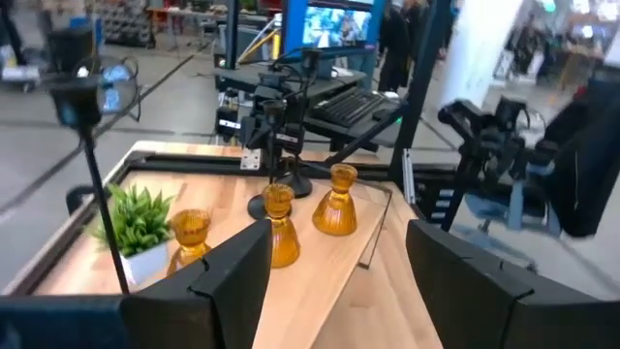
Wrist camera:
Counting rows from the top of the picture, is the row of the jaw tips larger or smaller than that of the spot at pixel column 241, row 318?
smaller
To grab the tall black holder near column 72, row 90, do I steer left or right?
left
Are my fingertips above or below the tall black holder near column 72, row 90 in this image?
below
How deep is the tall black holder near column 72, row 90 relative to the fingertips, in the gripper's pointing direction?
4in
